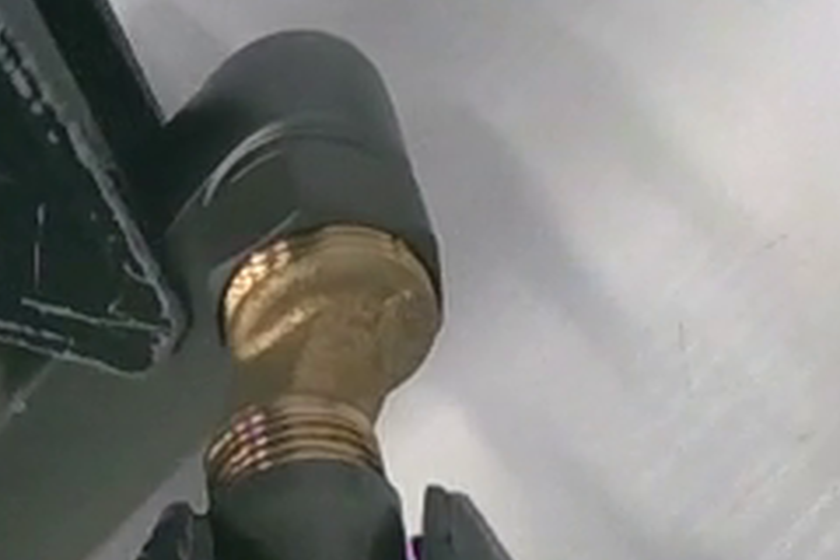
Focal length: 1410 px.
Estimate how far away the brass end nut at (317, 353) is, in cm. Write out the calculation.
True size ≈ 2.2 cm
Endpoints: (229, 347), (421, 361)
Size in the image = √((421 − 229)² + (361 − 347)²) = 193 px
Depth = focal length × true size ÷ size in the image = 1410 × 2.2 ÷ 193 = 16.1 cm
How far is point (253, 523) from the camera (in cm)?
14.1
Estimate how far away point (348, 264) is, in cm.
15.9
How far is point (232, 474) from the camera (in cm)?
14.8
